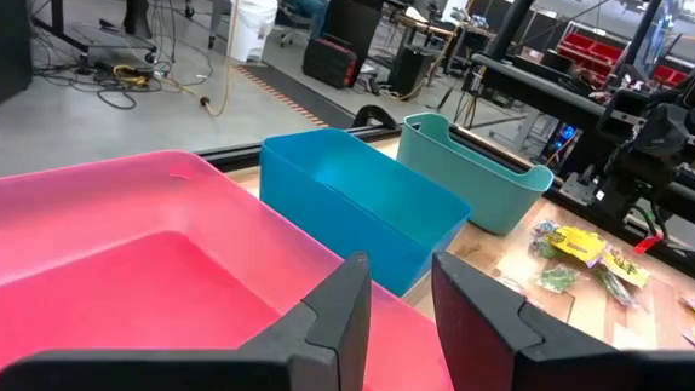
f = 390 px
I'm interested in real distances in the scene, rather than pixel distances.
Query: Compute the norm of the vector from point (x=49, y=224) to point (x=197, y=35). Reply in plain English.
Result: 15ft
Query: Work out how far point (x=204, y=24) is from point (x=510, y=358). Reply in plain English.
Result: ~17ft
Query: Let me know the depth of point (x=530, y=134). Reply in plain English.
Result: The camera is 14ft from point (x=530, y=134).
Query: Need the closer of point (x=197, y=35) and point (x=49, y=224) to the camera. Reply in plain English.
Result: Point (x=49, y=224) is closer.
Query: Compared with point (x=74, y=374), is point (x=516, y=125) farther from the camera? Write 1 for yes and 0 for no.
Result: 1
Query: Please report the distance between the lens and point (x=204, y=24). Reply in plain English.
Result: Maybe 15ft.
